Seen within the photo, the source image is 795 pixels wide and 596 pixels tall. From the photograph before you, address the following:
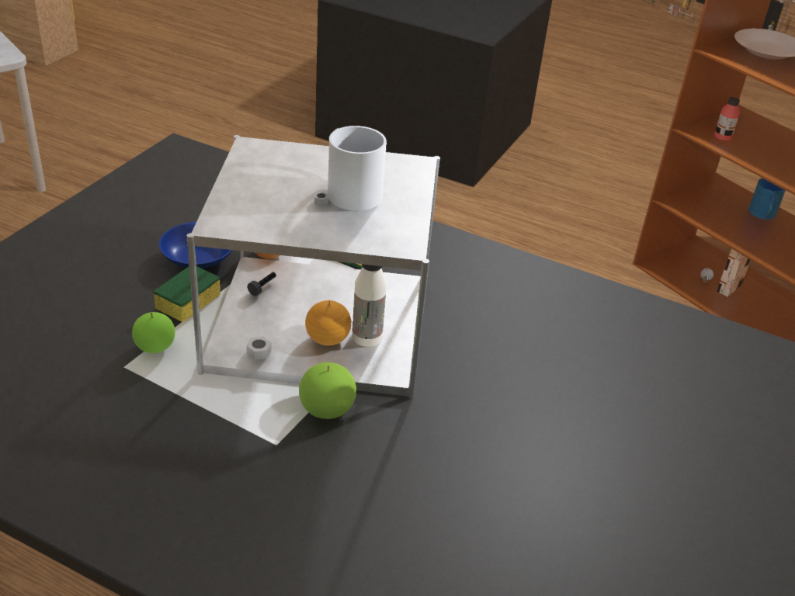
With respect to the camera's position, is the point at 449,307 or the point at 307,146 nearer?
the point at 307,146

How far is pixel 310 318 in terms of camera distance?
55.53 inches

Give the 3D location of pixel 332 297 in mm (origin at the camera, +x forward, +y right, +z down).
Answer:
(1537, -106, -1)

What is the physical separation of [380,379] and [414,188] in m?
0.29

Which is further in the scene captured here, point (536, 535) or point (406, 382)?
point (406, 382)

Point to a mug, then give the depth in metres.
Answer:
(355, 169), 1.282 metres

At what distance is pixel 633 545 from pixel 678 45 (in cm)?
377.1

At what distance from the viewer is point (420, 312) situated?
1.29 m

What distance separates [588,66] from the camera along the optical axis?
422.4cm

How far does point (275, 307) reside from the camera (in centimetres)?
150.5

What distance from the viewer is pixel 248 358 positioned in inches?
55.37

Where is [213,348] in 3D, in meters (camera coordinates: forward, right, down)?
(1.419, -0.276, 0.075)

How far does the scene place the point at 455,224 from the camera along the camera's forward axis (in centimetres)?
312.3

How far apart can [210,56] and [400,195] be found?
2.91 meters

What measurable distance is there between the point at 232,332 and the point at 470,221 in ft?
5.88

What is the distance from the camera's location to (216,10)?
14.520ft

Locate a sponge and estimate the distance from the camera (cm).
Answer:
(180, 295), 148.0 cm

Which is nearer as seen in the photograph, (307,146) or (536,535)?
(536,535)

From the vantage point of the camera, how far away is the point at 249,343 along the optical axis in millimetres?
1407
